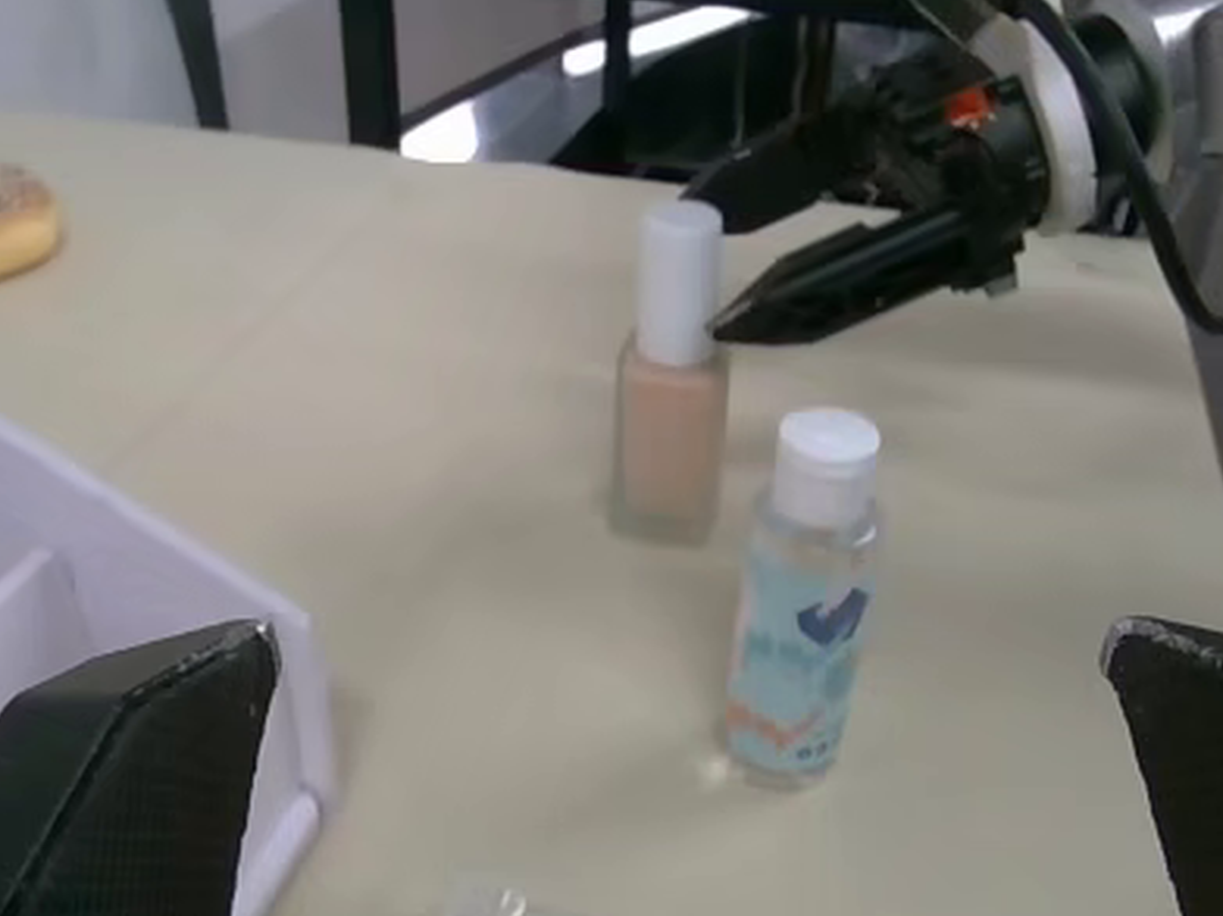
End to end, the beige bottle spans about 4 in.
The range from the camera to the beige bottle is 15 in.
